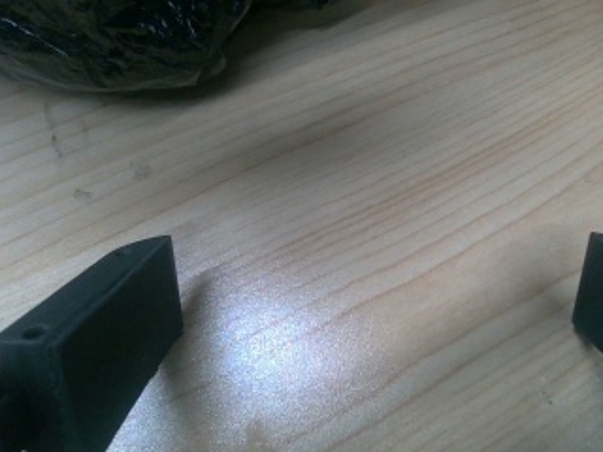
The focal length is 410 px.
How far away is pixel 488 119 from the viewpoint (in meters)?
0.12

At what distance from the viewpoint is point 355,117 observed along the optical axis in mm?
125

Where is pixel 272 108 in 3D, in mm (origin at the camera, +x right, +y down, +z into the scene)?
(-9, -37, 129)

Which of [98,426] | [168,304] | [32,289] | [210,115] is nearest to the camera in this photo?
[98,426]

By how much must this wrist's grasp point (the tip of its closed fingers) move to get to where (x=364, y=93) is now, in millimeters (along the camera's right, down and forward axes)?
(1, -50, 17)

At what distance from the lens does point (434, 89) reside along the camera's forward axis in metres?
0.13

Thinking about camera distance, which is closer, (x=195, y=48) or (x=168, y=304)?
(x=168, y=304)

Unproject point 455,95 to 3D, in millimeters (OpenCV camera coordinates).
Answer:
(49, -42, 127)

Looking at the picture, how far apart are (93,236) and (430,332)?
91mm

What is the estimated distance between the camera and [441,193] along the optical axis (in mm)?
112

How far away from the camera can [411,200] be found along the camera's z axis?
11.2 centimetres

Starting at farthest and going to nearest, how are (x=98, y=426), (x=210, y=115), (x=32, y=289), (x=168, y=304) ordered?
1. (x=210, y=115)
2. (x=32, y=289)
3. (x=168, y=304)
4. (x=98, y=426)

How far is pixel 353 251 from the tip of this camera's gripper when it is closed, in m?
0.008

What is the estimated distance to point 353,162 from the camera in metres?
0.12

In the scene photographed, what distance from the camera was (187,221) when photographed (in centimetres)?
11.3

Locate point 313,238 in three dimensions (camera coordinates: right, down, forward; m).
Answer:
(0.003, 0.003, 0.109)

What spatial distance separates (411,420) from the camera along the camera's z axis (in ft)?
0.29

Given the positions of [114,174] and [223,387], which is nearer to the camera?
[223,387]

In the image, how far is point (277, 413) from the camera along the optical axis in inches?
3.59

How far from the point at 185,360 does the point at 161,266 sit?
0.092 feet

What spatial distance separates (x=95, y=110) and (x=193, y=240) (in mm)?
58

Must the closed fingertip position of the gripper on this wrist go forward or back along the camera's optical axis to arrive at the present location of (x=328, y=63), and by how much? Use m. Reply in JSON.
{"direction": "forward", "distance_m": 0.024}

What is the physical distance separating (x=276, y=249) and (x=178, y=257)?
1.00 inches

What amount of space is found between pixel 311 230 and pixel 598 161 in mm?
88

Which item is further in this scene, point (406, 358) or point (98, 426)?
point (406, 358)

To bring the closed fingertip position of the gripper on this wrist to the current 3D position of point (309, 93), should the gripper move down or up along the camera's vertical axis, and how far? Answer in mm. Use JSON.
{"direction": "up", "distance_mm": 50}

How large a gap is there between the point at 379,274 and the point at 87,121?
0.10 meters
